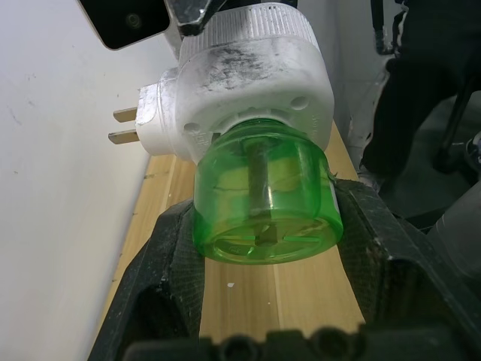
depth reading for the green bottle (cm): 7.0
the green bottle width estimate (cm): 3.9
